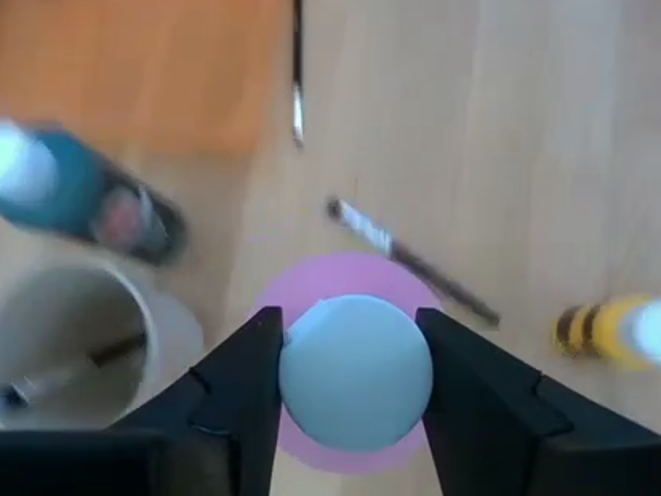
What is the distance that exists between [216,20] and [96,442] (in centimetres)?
39.7

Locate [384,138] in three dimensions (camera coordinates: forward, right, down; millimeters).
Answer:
(357, 37, -75)

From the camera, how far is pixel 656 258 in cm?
33.5

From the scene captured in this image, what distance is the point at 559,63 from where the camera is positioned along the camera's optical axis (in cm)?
35.9

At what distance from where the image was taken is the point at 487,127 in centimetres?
35.4

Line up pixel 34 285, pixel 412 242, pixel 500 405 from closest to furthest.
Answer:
1. pixel 500 405
2. pixel 34 285
3. pixel 412 242

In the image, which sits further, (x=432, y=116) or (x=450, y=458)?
(x=432, y=116)

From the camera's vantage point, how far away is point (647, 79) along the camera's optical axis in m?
0.35

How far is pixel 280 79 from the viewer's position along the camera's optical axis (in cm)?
36.9

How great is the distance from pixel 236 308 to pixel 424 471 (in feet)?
0.51

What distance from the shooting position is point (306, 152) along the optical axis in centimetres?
35.9

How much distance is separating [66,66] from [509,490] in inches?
16.57

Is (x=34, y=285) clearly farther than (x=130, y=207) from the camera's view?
No

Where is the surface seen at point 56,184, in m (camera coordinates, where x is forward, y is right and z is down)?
(0.216, -0.119, -0.027)

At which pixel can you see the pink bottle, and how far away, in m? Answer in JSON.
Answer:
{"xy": [356, 367], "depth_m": 0.089}

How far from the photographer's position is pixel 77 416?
23.4 cm

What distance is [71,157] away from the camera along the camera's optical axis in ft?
0.72

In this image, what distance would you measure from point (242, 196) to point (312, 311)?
274 millimetres
